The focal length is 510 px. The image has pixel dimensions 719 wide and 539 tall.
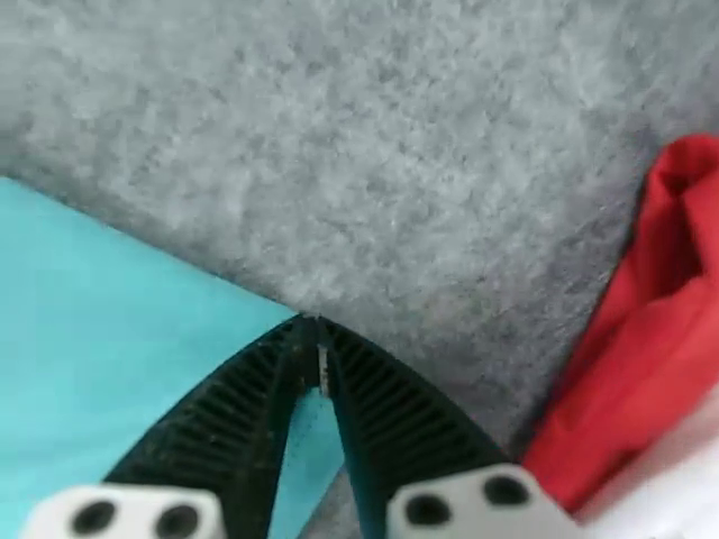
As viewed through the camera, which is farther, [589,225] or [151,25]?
[589,225]

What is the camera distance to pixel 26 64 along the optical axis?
98 mm

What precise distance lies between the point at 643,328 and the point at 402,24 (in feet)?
0.250

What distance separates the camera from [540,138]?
0.113m

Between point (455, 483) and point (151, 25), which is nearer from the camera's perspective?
point (455, 483)

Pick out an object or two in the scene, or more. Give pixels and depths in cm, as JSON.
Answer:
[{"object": "red shirt", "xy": [639, 338], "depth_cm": 10.0}]

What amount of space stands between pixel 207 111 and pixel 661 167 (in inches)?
3.89

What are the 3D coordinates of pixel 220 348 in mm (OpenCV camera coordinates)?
(-31, 20, 121)

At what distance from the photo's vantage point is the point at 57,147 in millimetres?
104

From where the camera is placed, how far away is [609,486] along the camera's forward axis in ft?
0.364

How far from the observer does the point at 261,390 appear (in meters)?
0.102

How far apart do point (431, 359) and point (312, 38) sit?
80mm

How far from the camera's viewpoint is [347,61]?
0.340 ft

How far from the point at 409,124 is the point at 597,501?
91 millimetres

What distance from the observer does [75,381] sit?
0.389ft

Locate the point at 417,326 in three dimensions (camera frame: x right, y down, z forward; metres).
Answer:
(0.016, 0.016, 0.126)

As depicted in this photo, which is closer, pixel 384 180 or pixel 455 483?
pixel 455 483

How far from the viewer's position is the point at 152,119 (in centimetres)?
10.4
